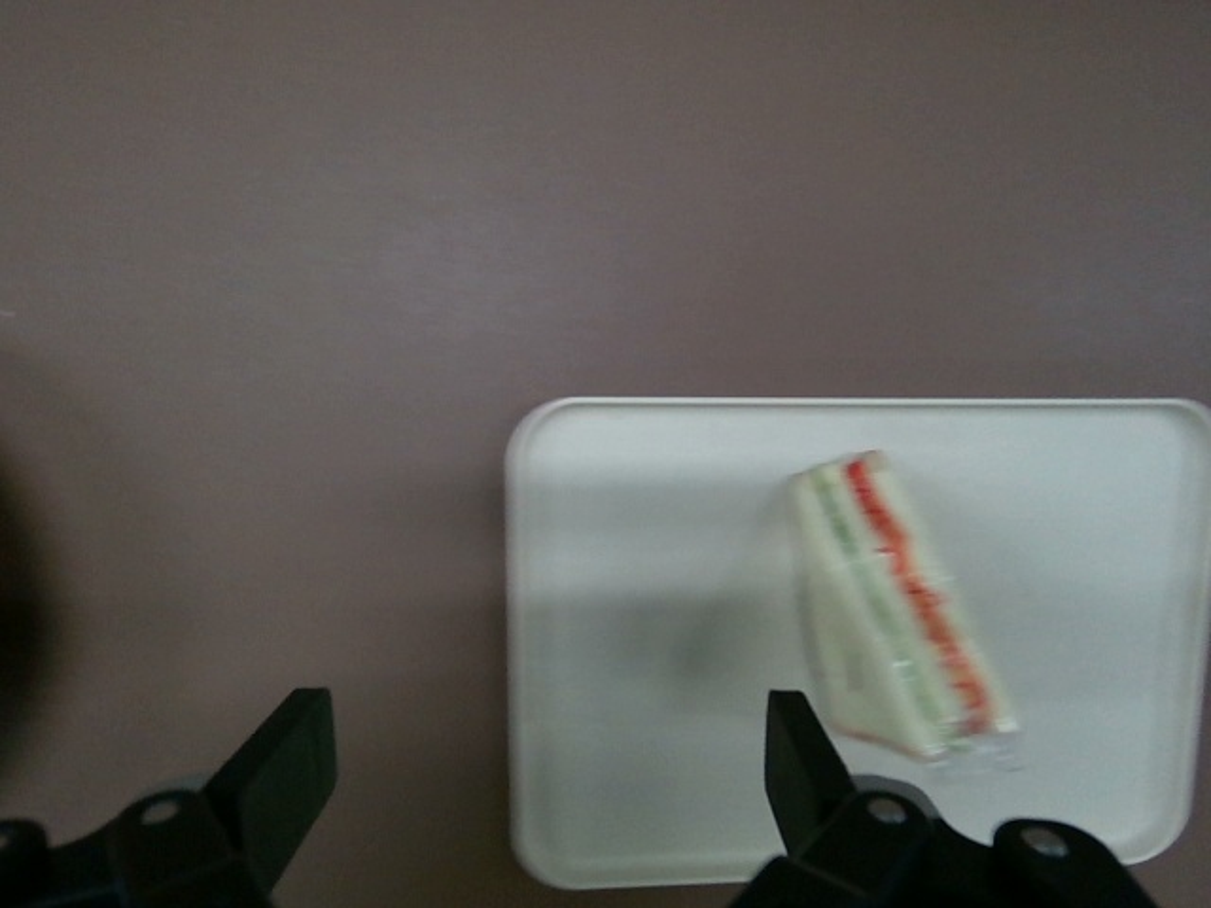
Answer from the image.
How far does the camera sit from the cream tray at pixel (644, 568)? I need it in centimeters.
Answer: approximately 38 cm
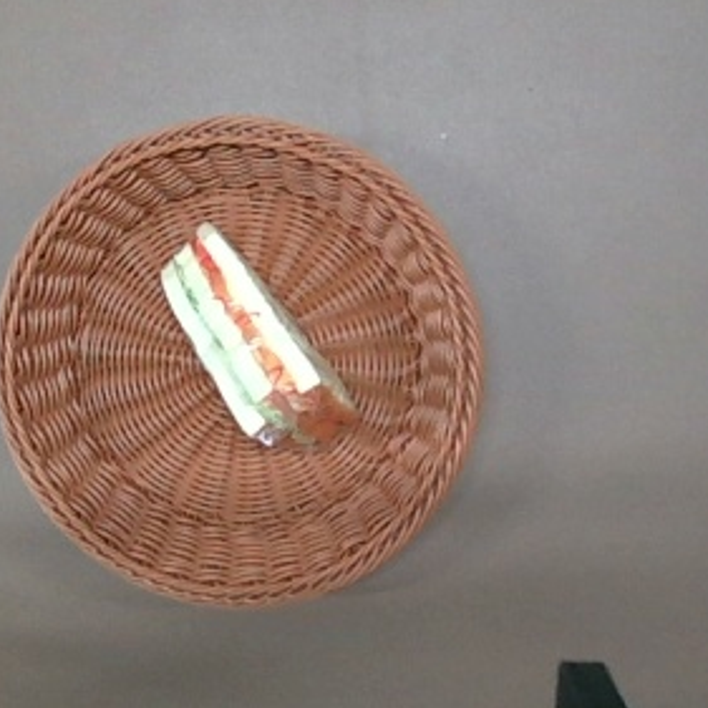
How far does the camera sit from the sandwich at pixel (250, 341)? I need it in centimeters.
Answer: approximately 53 cm
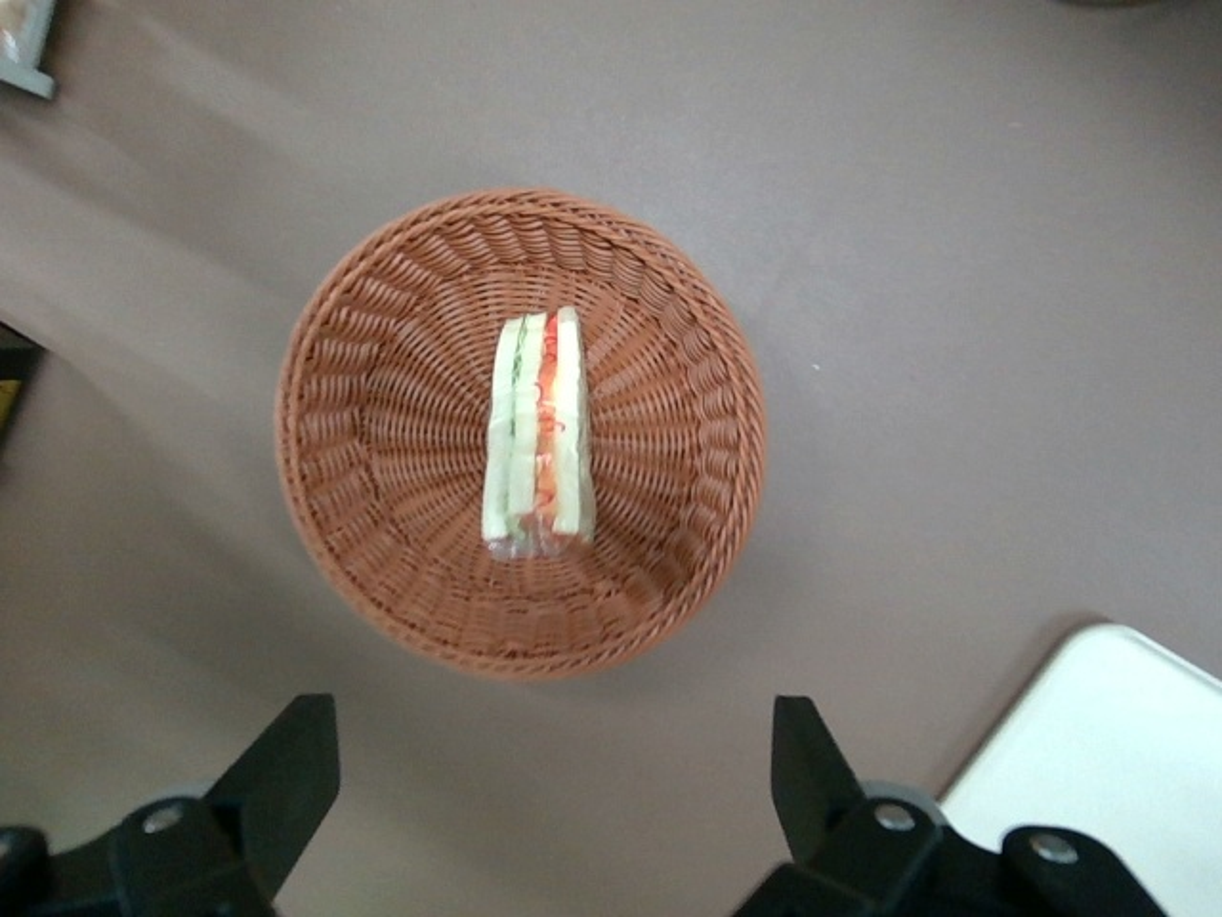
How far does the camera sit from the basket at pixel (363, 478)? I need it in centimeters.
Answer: approximately 49 cm
